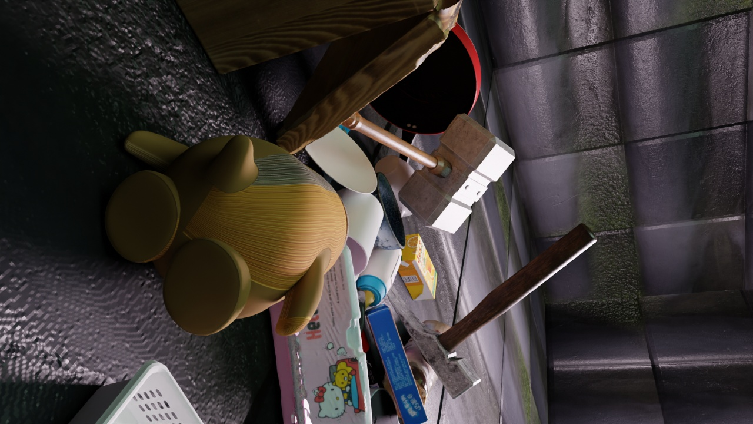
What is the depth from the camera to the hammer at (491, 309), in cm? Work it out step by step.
Opposite edges: (412, 343), (596, 240)
True span across the view ≈ 30.3 cm
Span in the image = √((596 - 412)² + (343 - 240)²) = 211 px
Focal length ≈ 540 px
Depth = focal length × true span / span in the image = 540 × 30.3 / 211 = 77.5 cm
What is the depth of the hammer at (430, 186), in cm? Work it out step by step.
Opposite edges: (346, 119), (467, 217)
True span across the view ≈ 21.0 cm
Span in the image = √((467 - 346)² + (217 - 119)²) = 156 px
Depth = focal length × true span / span in the image = 540 × 21.0 / 156 = 72.7 cm
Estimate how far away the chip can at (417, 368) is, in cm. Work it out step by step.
Opposite edges: (444, 323), (398, 417)
True span across the view ≈ 17.0 cm
Span in the image = √((444 - 398)² + (417 - 323)²) = 105 px
Depth = focal length × true span / span in the image = 540 × 17.0 / 105 = 87.4 cm
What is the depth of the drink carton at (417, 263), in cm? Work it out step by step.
Opposite edges: (406, 236), (434, 298)
True span across the view ≈ 12.3 cm
Span in the image = √((434 - 406)² + (298 - 236)²) = 68 px
Depth = focal length × true span / span in the image = 540 × 12.3 / 68 = 97.7 cm
